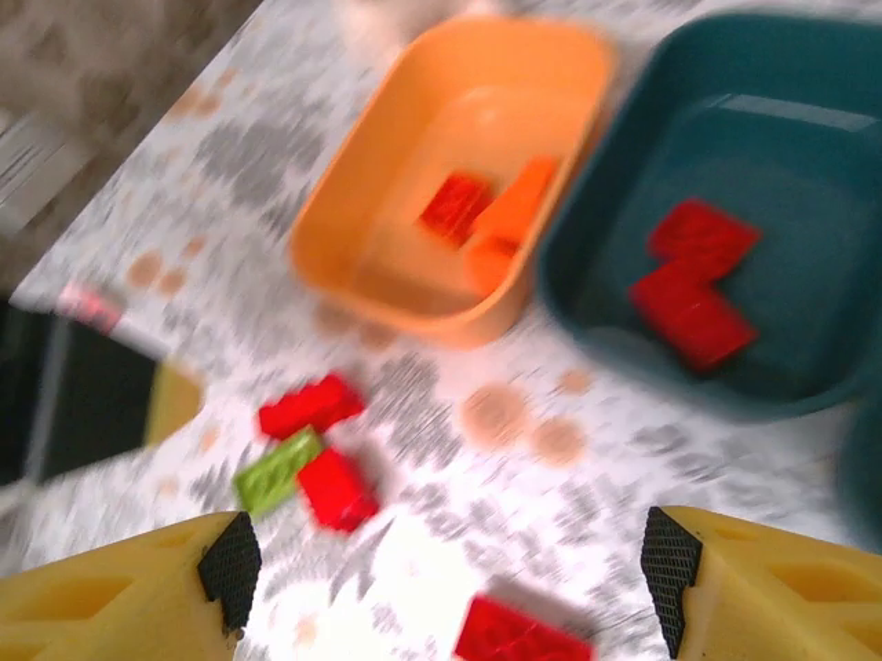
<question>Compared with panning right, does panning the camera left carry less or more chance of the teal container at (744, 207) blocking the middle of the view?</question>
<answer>Less.</answer>
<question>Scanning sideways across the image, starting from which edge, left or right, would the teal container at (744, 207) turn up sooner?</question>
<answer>Right.</answer>
